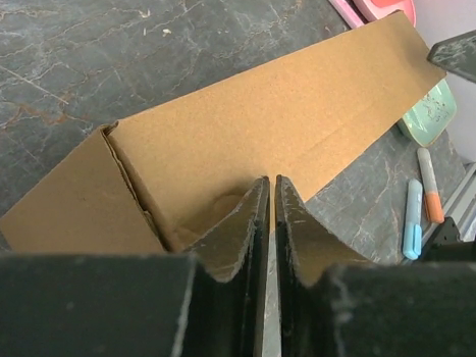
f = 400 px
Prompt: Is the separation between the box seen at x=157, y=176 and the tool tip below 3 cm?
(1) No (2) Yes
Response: 1

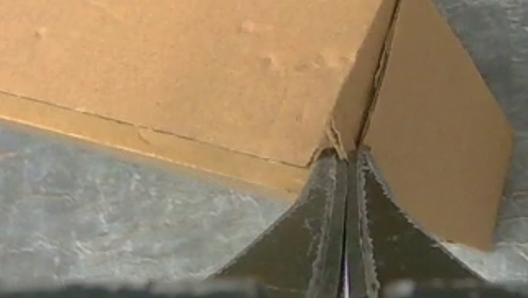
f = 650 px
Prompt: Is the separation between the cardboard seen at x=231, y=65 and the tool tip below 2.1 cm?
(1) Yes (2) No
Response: 2

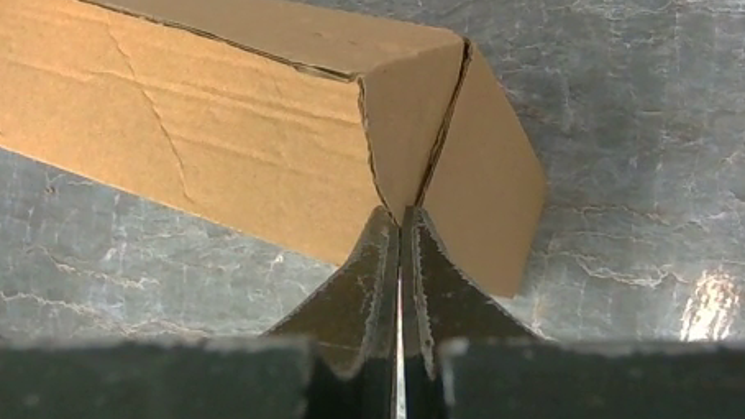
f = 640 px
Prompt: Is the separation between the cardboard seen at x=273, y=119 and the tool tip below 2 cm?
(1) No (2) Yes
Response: 1

